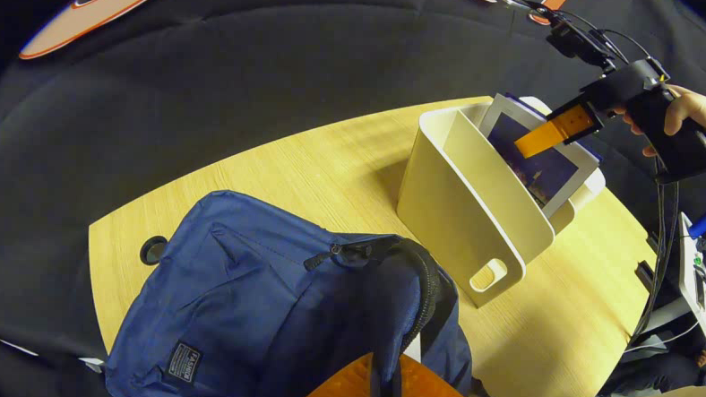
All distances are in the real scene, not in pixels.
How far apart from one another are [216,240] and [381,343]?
24.3 cm

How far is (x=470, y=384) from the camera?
0.871 feet

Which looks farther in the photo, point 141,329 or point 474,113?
point 474,113

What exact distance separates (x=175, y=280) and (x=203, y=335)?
7.4 cm

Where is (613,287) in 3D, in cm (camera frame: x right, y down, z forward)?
(54.5, 18.1, 38.7)

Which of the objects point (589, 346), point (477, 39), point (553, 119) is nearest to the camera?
point (553, 119)

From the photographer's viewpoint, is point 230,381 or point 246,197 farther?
point 246,197

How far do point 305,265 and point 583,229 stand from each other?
58.6cm

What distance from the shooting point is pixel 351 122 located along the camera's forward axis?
2.079 feet

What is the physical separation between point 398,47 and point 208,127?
1.244 ft

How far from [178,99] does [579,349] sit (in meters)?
0.781

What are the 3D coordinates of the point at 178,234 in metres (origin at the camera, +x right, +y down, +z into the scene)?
(-0.202, 0.038, 0.285)

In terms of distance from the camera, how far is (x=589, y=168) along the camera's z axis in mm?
260

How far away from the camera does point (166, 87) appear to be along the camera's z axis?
0.313m

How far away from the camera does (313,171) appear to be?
0.530 metres

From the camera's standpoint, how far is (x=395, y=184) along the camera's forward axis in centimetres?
52.7

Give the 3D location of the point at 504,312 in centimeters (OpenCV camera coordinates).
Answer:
(23.0, 18.8, 35.6)

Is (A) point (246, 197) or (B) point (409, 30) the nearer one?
(A) point (246, 197)

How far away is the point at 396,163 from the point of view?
0.563 m

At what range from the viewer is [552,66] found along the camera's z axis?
0.790 m

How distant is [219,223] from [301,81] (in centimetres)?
31.0

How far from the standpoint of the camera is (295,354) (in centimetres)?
23.7

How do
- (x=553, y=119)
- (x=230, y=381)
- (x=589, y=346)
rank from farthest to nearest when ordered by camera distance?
(x=589, y=346)
(x=553, y=119)
(x=230, y=381)
